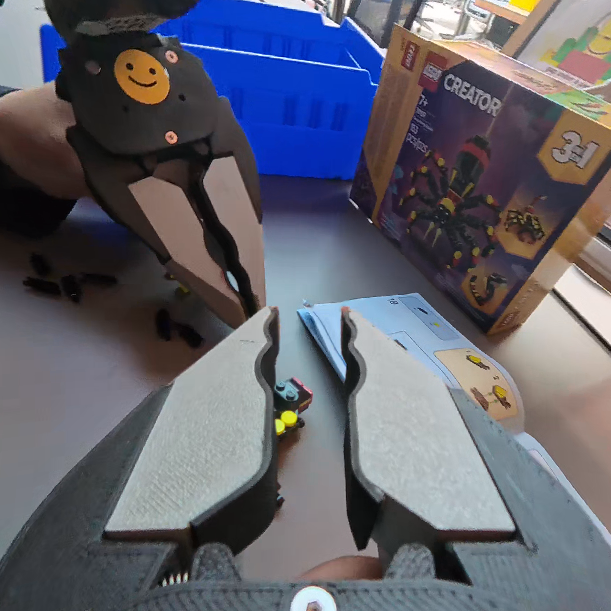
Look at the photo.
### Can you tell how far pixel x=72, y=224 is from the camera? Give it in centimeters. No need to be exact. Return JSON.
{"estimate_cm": 31}

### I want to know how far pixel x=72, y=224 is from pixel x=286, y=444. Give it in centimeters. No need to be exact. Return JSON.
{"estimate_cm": 24}

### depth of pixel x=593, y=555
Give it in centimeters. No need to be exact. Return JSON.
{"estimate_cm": 6}

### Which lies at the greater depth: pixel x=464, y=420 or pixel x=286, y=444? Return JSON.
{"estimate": "pixel x=286, y=444"}

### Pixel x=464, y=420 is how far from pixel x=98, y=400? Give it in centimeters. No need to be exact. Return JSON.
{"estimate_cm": 19}

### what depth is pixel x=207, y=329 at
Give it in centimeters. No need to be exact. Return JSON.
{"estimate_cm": 25}

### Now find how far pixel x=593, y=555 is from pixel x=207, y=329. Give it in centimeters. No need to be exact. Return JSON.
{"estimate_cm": 22}

